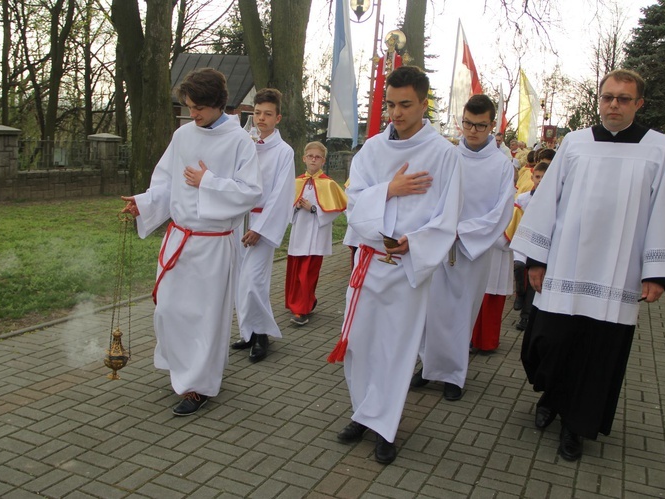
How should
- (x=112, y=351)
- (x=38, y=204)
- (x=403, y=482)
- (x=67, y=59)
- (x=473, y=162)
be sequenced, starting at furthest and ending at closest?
(x=67, y=59)
(x=38, y=204)
(x=473, y=162)
(x=112, y=351)
(x=403, y=482)

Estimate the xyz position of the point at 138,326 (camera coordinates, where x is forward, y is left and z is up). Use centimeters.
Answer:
(681, 187, -74)

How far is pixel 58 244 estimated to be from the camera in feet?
36.0

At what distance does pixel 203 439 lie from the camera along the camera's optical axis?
4268mm

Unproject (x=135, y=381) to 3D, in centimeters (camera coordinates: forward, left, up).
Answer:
(521, 145, -97)

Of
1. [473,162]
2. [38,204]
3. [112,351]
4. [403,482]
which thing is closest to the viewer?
[403,482]

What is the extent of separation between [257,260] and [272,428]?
179 centimetres

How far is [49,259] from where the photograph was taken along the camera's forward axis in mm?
9484

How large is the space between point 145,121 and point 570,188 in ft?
31.7

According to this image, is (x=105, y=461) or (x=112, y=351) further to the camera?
(x=112, y=351)

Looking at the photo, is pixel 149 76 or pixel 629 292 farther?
pixel 149 76

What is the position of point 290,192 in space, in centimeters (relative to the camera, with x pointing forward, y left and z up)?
(597, 35, 48)

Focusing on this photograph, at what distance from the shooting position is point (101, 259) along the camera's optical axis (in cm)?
985

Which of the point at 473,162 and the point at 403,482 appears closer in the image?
the point at 403,482

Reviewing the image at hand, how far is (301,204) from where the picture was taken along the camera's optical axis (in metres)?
7.34

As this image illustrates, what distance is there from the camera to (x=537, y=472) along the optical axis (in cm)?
403

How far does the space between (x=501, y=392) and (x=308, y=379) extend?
1.47 m

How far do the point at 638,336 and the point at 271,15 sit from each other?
9.56 m

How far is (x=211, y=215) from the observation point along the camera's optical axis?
181 inches

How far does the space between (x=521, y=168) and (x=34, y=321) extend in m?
7.27

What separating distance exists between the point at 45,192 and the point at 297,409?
1505 cm

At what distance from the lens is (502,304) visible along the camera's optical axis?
654cm

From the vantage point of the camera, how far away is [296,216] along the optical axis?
7.37 meters
